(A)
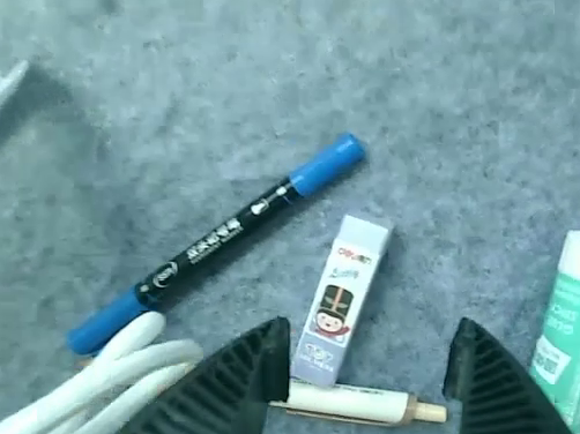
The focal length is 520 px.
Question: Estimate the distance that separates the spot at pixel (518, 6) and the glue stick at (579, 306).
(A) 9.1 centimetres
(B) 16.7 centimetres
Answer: (A)

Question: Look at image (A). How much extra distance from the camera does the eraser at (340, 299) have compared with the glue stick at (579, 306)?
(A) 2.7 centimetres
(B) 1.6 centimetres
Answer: (A)

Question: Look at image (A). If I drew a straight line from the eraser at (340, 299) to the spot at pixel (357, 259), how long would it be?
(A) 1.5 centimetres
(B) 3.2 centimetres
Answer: (A)

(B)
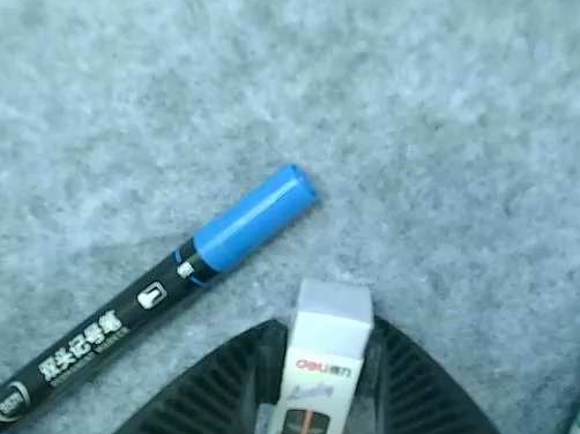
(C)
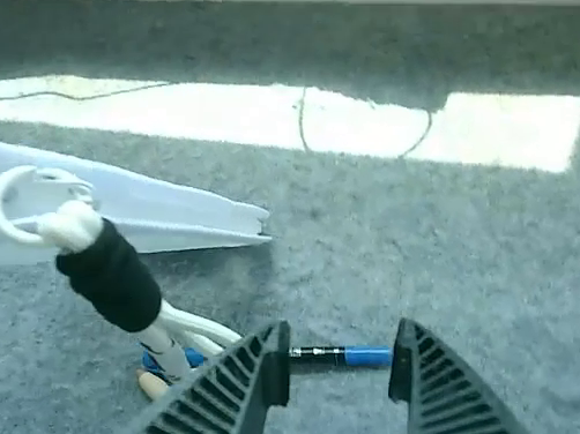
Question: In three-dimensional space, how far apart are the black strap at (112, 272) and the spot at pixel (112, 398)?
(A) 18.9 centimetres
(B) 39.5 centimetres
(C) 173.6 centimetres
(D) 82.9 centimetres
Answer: (A)

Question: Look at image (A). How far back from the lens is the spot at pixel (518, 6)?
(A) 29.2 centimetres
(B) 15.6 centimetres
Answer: (B)

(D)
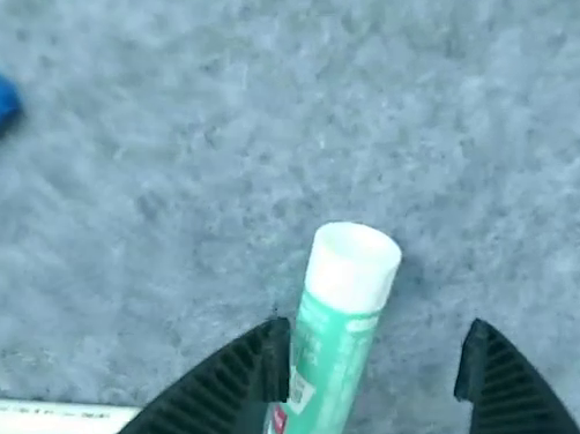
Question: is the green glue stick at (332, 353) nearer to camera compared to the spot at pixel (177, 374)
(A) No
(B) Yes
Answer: (B)

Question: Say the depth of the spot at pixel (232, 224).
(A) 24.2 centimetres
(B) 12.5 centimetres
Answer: (B)

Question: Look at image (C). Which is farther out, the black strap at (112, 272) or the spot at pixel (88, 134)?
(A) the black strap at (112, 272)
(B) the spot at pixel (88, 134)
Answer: (B)

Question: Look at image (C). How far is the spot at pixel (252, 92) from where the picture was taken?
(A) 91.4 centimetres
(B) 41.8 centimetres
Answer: (B)

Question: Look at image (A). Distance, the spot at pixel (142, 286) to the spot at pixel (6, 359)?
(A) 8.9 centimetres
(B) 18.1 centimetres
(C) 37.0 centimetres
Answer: (A)

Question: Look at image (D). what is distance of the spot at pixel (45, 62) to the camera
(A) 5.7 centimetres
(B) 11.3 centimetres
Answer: (B)

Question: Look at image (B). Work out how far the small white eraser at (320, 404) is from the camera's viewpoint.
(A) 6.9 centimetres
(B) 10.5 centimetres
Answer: (B)

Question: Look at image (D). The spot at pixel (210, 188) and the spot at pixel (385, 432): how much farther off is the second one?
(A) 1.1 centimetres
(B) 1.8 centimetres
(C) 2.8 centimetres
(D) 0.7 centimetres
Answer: (C)

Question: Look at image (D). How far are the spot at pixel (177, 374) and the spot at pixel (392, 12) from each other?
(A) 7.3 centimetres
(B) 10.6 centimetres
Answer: (B)

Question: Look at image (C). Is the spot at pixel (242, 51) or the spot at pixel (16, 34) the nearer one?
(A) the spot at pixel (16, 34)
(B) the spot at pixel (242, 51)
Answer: (B)

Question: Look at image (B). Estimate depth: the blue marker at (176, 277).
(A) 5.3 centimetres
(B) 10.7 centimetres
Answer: (B)

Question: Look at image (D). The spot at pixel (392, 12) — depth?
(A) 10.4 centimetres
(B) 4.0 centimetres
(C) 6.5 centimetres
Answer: (A)

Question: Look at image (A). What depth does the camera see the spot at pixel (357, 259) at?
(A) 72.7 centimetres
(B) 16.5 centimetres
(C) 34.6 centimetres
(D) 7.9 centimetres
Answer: (B)

